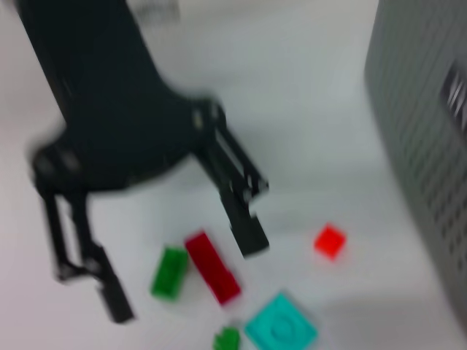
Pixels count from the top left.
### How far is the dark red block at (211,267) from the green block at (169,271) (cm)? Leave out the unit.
2.7

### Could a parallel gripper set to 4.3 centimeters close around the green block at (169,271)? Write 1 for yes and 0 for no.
1

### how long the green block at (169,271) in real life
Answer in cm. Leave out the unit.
3.4

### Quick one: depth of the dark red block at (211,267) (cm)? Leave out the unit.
28.8

